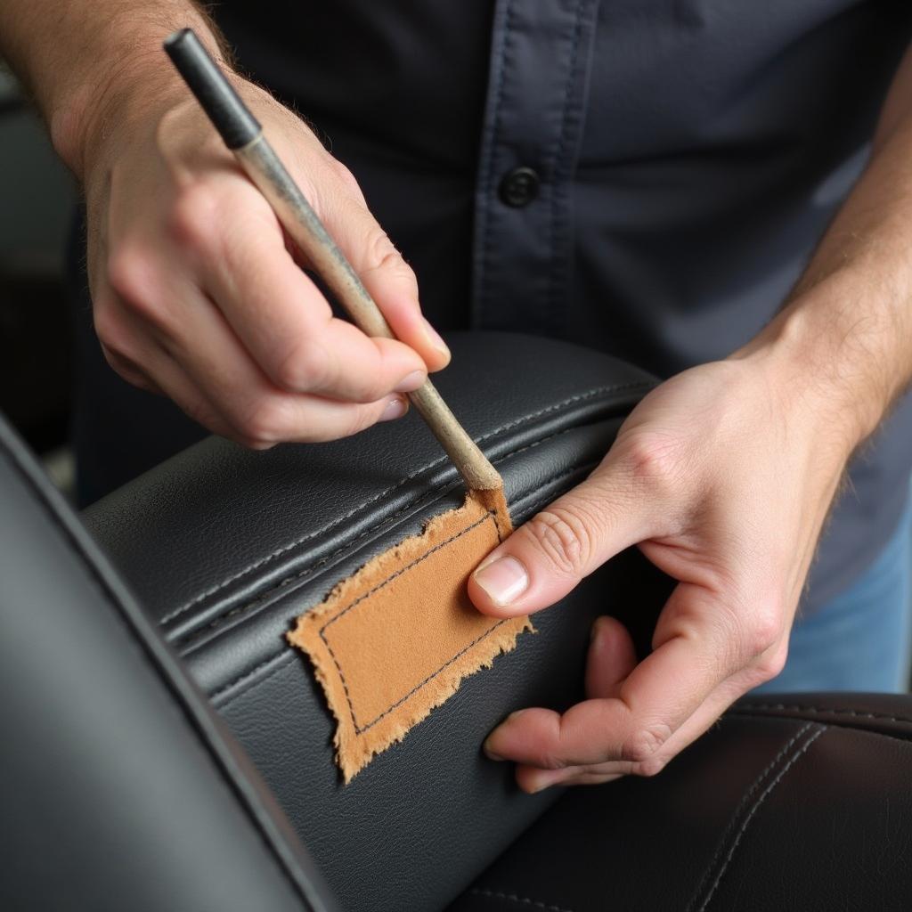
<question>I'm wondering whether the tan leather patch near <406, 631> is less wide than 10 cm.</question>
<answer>yes</answer>
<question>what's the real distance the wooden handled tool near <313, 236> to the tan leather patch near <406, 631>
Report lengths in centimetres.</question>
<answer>13.8 cm</answer>
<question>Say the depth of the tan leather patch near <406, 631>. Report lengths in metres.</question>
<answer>0.533 m</answer>
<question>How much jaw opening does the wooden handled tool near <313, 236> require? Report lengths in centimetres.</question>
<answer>0.9 cm</answer>
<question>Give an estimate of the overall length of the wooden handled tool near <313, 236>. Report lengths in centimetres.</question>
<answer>17.6 cm</answer>
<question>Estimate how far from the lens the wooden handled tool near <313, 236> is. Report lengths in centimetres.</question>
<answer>49.9 cm</answer>
